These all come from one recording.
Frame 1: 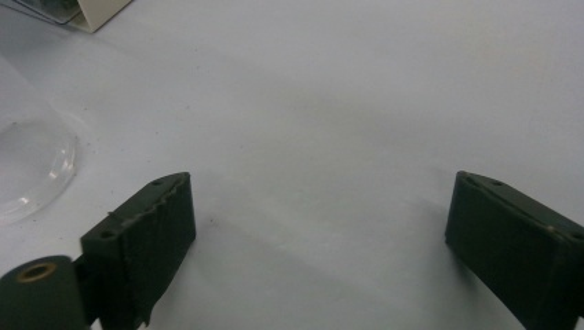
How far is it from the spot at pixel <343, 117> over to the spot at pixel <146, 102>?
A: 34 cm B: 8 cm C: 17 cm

B: 8 cm

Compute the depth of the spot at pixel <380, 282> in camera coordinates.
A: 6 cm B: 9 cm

B: 9 cm

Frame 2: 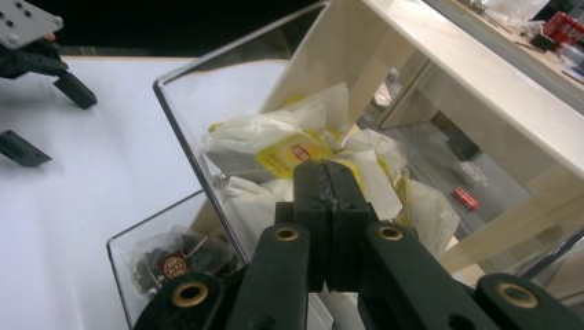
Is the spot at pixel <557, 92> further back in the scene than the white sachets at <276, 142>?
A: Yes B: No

A: Yes

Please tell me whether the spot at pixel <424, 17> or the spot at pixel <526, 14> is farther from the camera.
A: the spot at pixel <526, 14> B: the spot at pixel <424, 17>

A: the spot at pixel <526, 14>

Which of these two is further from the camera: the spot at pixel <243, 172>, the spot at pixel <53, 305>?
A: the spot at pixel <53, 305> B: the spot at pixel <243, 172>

A: the spot at pixel <53, 305>

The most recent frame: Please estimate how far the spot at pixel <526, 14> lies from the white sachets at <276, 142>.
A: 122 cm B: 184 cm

B: 184 cm

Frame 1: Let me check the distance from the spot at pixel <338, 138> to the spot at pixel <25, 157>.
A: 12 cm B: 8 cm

A: 12 cm

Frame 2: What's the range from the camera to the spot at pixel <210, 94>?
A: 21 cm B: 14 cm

B: 14 cm

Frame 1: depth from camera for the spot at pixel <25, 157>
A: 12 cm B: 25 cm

A: 12 cm

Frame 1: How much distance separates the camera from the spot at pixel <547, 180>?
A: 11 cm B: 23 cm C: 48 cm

A: 11 cm

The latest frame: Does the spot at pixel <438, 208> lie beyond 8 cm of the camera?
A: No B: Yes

B: Yes

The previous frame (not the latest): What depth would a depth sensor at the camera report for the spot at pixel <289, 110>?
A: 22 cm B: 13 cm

B: 13 cm

